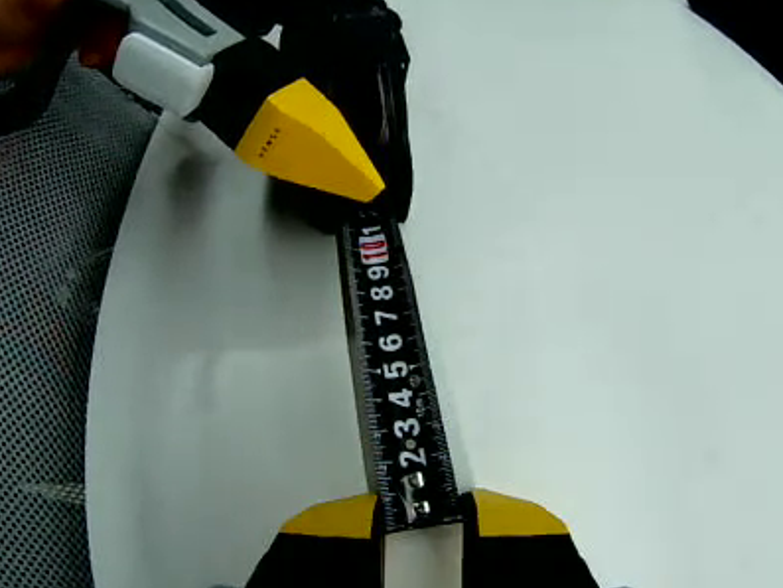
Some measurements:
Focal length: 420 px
the black tape measure depth = 115 mm
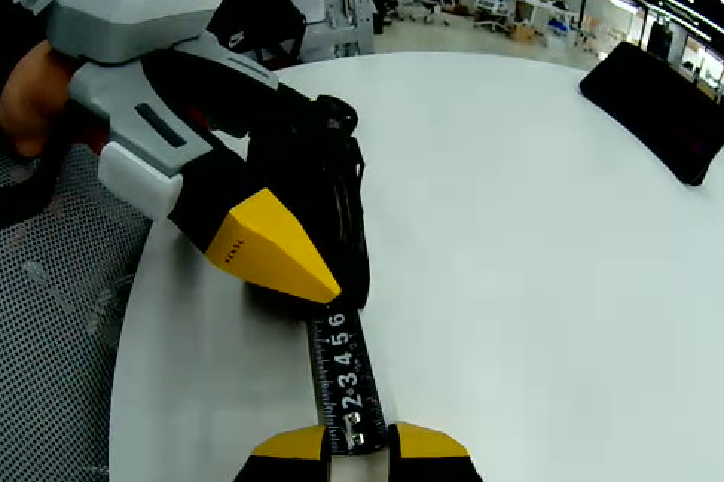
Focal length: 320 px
the tape measure depth = 110 mm
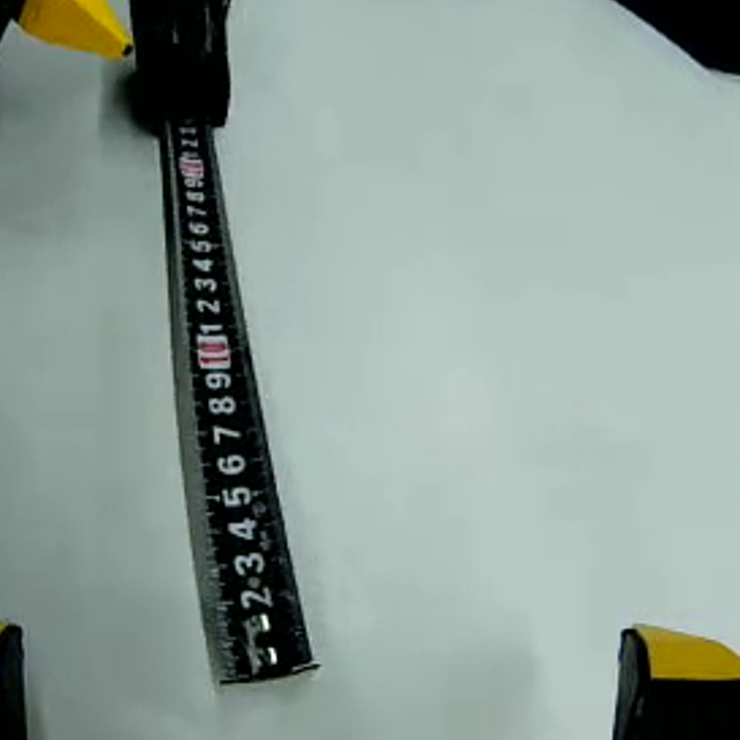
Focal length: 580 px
the tape measure depth = 139 mm
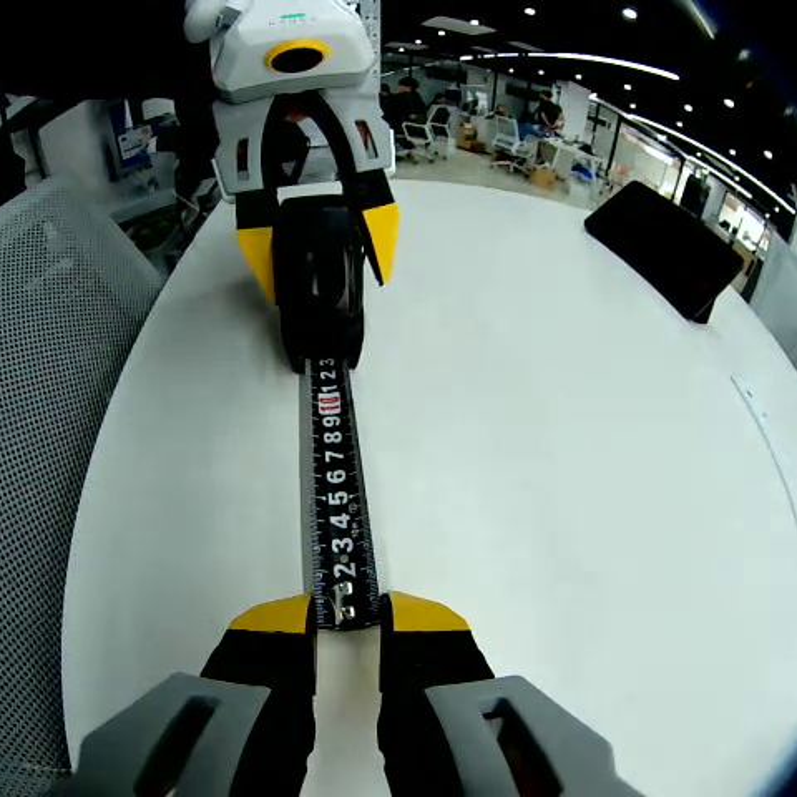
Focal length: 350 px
the short dark numbered blade depth = 132 mm
